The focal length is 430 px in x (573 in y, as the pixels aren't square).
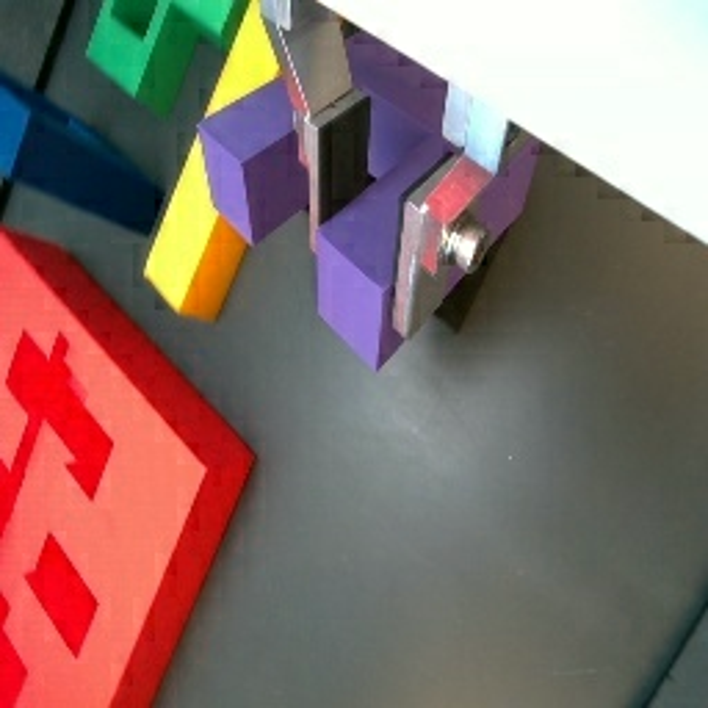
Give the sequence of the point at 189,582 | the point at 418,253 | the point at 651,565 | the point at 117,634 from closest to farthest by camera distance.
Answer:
the point at 418,253 < the point at 651,565 < the point at 117,634 < the point at 189,582

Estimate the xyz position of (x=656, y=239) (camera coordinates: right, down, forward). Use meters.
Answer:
(0.155, -0.044, 0.213)

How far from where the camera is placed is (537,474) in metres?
0.228

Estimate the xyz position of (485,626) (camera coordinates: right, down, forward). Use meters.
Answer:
(0.076, 0.110, 0.234)

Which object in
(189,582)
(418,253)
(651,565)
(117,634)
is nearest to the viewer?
(418,253)

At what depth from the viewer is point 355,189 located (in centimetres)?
15.9

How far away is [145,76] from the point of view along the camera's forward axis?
30.2 centimetres

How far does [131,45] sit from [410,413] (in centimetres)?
27.4

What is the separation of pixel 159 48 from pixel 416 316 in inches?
10.77

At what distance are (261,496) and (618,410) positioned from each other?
0.211m

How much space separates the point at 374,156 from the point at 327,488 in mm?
150

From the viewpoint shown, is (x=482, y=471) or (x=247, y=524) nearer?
(x=482, y=471)

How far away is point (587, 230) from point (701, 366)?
0.233 ft

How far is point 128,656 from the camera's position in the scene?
25.4 cm

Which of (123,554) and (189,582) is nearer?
(123,554)

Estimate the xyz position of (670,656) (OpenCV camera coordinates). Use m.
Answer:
(0.155, 0.107, 0.204)

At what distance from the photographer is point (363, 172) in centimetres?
15.7

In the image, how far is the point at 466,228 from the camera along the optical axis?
113mm

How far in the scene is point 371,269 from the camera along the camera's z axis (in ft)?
0.462

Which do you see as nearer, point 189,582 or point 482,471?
point 482,471

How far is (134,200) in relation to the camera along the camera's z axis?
1.009ft

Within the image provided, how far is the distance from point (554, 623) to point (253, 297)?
230 millimetres

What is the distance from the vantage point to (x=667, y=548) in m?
0.206
